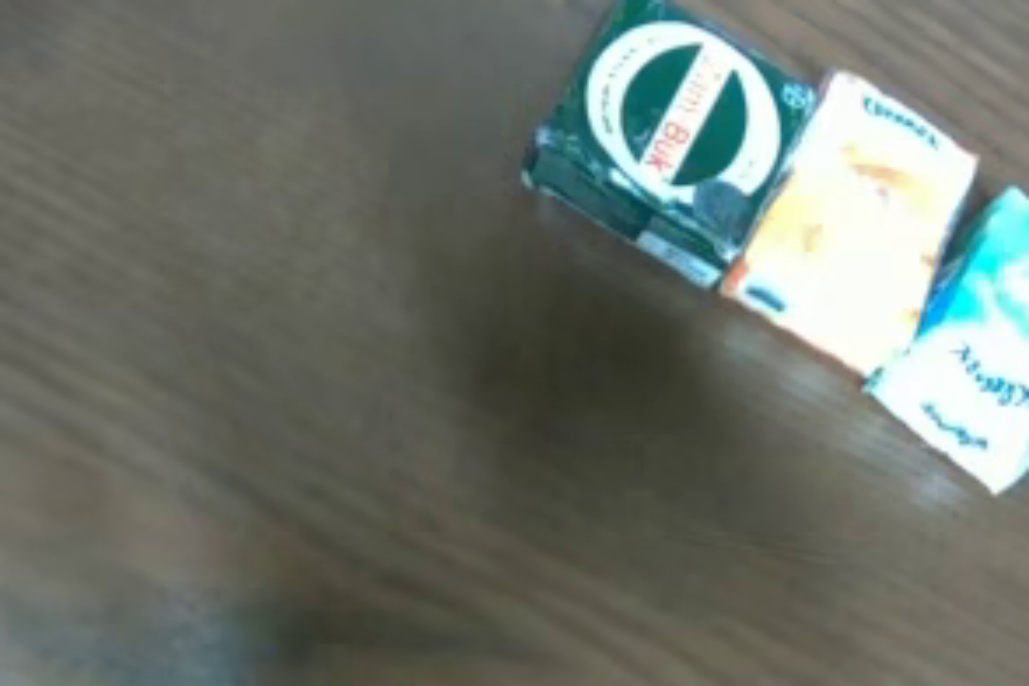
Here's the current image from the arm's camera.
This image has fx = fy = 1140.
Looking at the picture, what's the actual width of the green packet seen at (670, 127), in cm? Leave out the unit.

6.0

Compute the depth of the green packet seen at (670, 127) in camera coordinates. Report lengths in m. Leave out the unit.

0.306

